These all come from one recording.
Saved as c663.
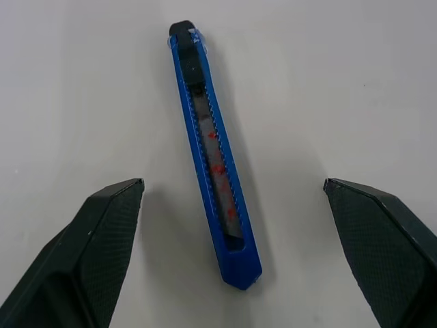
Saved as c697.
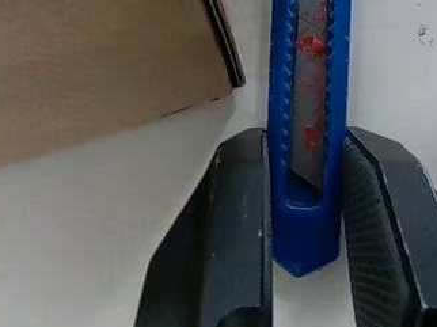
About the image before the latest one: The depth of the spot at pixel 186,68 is 11.9 cm.
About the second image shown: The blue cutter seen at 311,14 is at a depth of 10.2 cm.
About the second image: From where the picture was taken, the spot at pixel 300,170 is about 9.4 cm away.
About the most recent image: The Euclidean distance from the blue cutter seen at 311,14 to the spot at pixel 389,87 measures 2.1 cm.
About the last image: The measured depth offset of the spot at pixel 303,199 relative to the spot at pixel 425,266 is 3.2 cm.
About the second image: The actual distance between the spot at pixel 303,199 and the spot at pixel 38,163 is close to 5.5 cm.
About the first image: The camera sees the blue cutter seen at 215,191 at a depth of 10.4 cm.
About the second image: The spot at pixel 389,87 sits 10.4 cm from the camera.
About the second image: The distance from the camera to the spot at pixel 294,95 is 9.8 cm.
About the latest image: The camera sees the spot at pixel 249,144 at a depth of 8.4 cm.
